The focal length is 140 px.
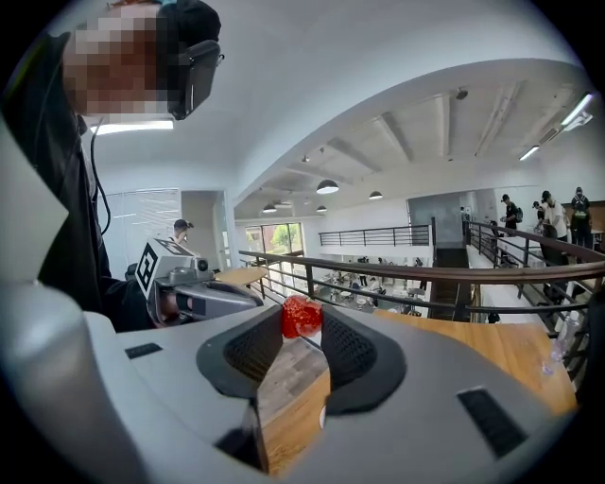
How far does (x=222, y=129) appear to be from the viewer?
1863 mm

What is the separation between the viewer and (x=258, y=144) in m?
1.60

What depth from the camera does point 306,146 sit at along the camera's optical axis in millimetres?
1080

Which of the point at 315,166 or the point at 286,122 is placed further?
the point at 315,166

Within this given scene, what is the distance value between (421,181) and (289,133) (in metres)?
4.64

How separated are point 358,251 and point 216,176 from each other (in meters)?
5.50

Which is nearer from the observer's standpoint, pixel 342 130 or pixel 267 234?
pixel 342 130

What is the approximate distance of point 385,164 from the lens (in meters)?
3.93

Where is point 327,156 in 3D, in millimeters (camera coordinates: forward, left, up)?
(3286, -630, 2099)

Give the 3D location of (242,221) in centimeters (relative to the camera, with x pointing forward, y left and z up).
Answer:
(468.6, 206.9, 61.4)

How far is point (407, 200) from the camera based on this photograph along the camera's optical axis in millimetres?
4138

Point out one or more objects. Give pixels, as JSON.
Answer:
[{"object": "strawberry", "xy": [300, 316]}]

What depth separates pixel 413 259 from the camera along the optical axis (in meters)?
4.40

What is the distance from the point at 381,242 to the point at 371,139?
357.8 cm

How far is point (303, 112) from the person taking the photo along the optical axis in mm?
954

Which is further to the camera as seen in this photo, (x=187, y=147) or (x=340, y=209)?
(x=340, y=209)

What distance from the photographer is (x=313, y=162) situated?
353.9cm

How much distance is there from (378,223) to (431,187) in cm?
220.0
